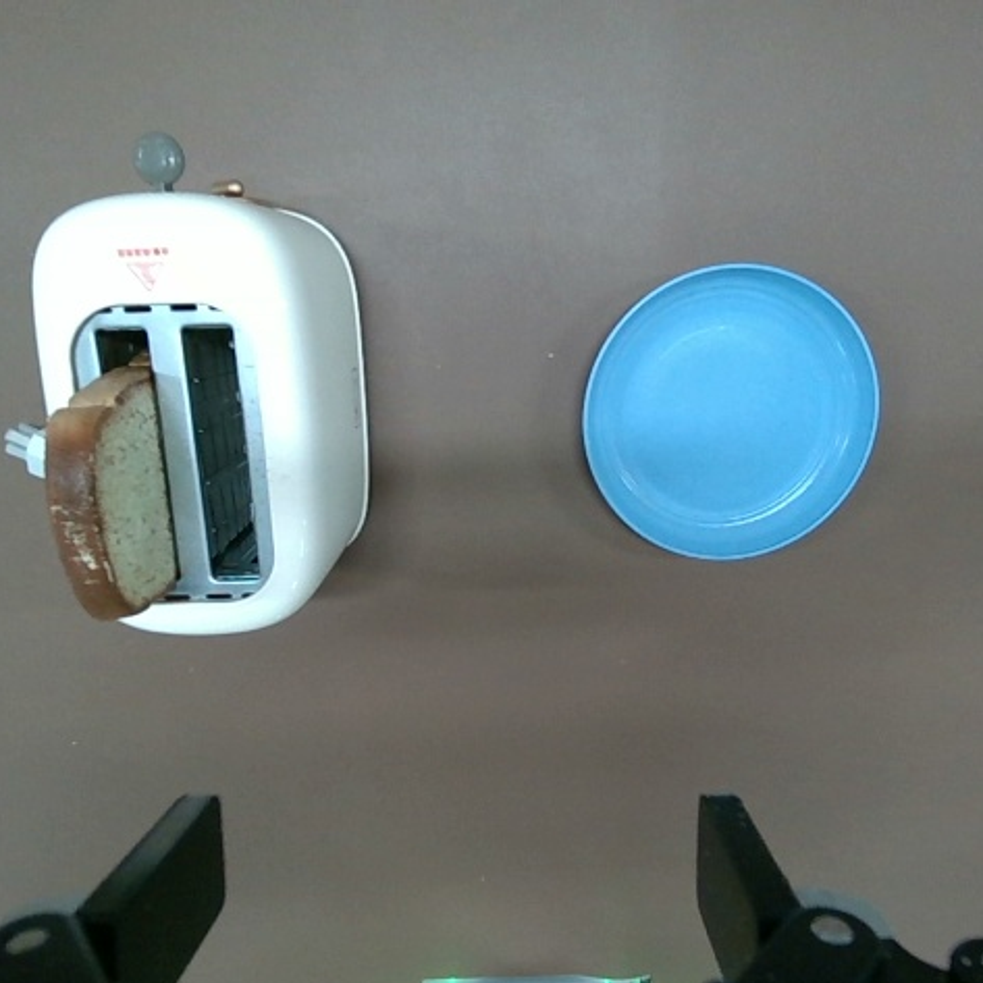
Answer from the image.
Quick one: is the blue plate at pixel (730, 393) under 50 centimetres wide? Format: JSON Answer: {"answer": true}
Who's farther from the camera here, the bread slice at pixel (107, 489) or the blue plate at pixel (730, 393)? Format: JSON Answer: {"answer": "blue plate"}
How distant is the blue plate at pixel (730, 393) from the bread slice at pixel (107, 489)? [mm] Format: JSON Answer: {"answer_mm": 390}
